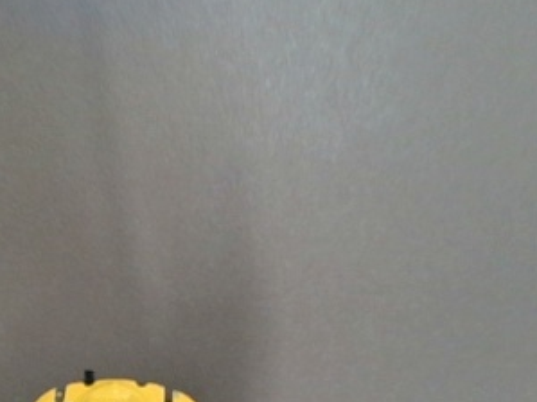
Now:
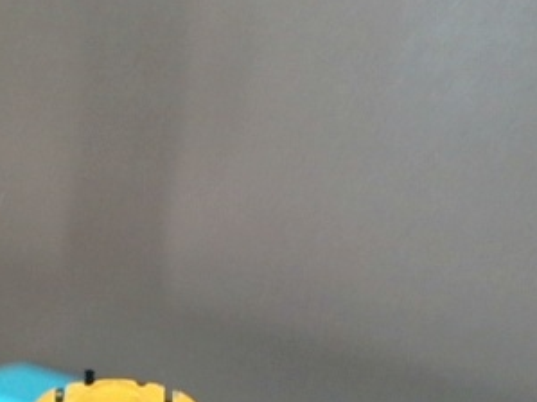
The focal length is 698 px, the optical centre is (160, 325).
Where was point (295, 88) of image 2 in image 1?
[13, 344]
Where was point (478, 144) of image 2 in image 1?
[388, 352]
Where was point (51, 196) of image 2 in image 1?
out of view
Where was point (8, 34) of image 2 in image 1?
out of view
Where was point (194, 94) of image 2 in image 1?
out of view
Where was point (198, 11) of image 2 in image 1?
out of view
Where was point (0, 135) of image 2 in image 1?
out of view
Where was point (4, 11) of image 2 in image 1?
out of view
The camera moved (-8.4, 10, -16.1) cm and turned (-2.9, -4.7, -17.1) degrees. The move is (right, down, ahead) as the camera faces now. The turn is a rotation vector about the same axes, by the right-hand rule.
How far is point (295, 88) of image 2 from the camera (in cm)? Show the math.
Same point in image 1: (13, 344)
Lens distortion: small
Corrected for the turn = (13, 344) rotated by (2.9, 4.7, 17.1) degrees = (77, 274)
Disparity in x = 77 - 295 = -218 px
Pixels from centre = 77 - 160 = -83 px
Depth = (focal length · move right - pixels from centre · move ahead) / disparity = (698 · (-8.4) - (-83) · (-16.1)) / (-218) = (-5863.2 - 1336.3) / (-218) = -7199.5 / (-218) = 33.0 cm
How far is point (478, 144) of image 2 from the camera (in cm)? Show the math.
Same point in image 1: (388, 352)
Lens distortion: small
Corrected for the turn = (388, 352) rotated by (2.9, 4.7, 17.1) degrees = (438, 394)
Disparity in y = 394 - 144 = 250 px
Pixels from centre = 394 - 325 = 69 px
Depth = (focal length · move down - pixels from centre · move ahead) / disparity = (698 · 10 - 69 · (-16.1)) / 250 = (6980 - (-1110.9)) / 250 = 8090.9 / 250 = 32.4 cm
